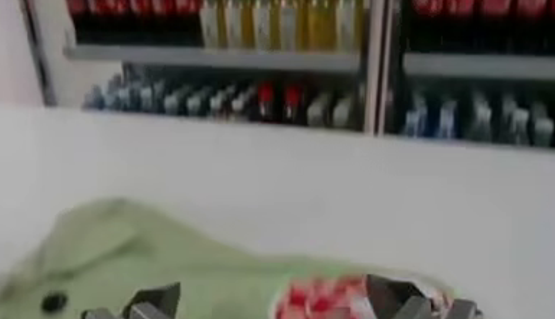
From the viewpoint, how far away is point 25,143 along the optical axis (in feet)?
1.788

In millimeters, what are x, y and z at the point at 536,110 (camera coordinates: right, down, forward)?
(648, -120, 1217)

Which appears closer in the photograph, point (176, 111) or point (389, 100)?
point (389, 100)

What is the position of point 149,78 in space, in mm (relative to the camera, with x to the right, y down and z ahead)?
(-455, -282, 1692)

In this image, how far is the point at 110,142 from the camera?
54.1cm

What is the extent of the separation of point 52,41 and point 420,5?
1694 mm

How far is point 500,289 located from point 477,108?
0.984 m

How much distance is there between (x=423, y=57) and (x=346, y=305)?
96.3 centimetres

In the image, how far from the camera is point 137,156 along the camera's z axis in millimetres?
502

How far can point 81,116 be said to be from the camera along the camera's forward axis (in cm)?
62.0

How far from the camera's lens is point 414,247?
34.5cm

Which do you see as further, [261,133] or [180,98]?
[180,98]

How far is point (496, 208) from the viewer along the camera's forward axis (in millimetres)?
389

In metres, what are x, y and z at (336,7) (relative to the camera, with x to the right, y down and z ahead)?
(0.143, -0.367, 1.194)

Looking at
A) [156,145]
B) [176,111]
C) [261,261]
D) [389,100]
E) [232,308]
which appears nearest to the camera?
[232,308]

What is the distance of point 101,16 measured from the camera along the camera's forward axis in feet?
4.539

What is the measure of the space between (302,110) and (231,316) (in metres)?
1.057

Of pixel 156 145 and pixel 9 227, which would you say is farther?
pixel 156 145

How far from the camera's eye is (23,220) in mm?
392

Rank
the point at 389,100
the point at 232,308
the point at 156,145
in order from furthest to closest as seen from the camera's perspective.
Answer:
1. the point at 389,100
2. the point at 156,145
3. the point at 232,308

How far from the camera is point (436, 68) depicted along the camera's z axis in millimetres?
1147

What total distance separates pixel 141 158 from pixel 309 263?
24.6 centimetres

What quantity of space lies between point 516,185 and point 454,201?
6.7cm
